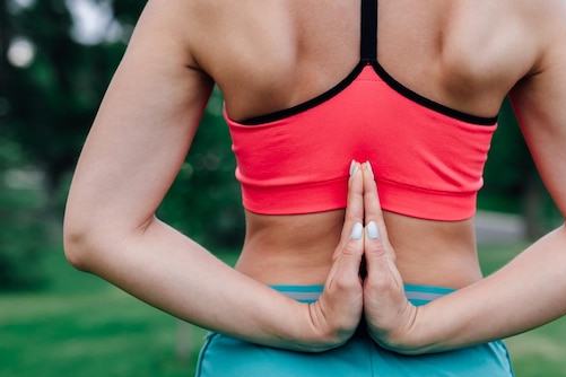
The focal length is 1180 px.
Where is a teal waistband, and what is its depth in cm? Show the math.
Position in the image: (318, 289)
Endpoints: (270, 285), (451, 291)
Apparent size = sqrt((451 - 270)^2 + (291 - 285)^2) = 181 px
Actual size ≈ 18.3 cm
Depth = focal length * actual size / apparent size = 1180 * 18.3 / 181 = 119.3 cm
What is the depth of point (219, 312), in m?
1.151
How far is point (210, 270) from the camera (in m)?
1.156
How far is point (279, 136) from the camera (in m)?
1.143
